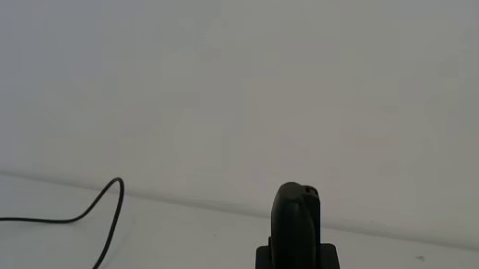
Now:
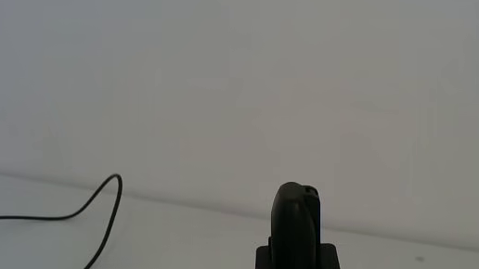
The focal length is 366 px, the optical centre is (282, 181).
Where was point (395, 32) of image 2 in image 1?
[393, 30]
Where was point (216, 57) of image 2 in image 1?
[215, 59]
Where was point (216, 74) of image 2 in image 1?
[215, 76]
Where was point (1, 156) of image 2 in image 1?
[5, 160]
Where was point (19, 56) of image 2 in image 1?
[21, 61]
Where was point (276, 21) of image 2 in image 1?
[273, 22]
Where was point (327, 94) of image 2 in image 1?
[326, 93]
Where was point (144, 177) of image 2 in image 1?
[146, 179]
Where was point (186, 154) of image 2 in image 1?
[187, 155]
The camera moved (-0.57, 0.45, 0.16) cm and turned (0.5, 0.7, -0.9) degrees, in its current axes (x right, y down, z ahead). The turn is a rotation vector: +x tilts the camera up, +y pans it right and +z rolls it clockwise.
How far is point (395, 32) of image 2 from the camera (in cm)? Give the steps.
In image 1: (393, 30)
Lens distortion: small
With the camera's turn undone = (393, 30) rotated by (-0.5, -0.7, 0.9) degrees = (390, 36)
Parallax in x = 390 − 395 = -5 px, too small to triangulate
Estimated depth ≈ 41.5 cm
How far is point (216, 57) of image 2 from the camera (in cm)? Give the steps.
In image 1: (215, 59)
Lens distortion: small
With the camera's turn undone = (215, 59) rotated by (-0.5, -0.7, 0.9) degrees = (212, 61)
Parallax in x = 212 − 216 = -4 px, too small to triangulate
Estimated depth ≈ 47.4 cm
